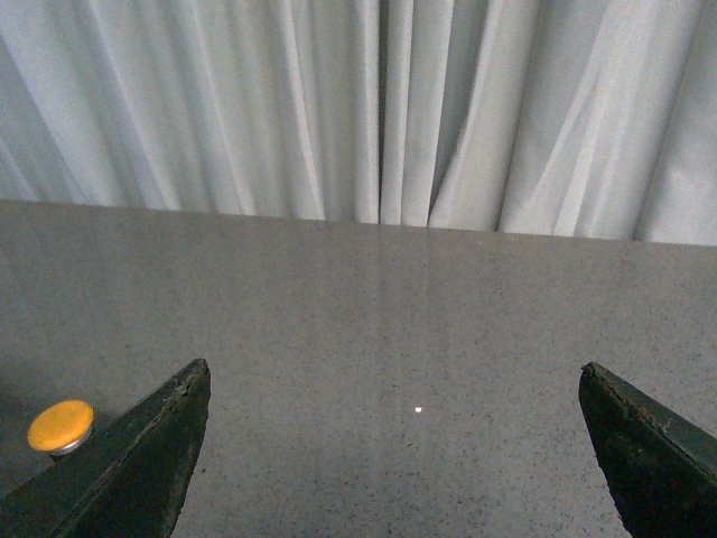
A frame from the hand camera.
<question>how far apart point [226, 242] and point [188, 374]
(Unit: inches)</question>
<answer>Around 23.2 inches</answer>
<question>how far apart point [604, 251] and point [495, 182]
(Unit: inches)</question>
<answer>Around 6.7 inches</answer>
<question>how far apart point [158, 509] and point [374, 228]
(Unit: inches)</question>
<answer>Around 23.9 inches</answer>
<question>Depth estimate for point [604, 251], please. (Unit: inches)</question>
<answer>Around 23.3 inches</answer>
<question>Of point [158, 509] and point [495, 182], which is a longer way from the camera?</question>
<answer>Point [495, 182]</answer>
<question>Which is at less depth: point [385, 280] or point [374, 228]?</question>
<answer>Point [385, 280]</answer>
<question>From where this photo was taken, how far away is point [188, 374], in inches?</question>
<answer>Around 3.5 inches</answer>
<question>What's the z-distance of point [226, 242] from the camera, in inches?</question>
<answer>Around 25.6 inches</answer>
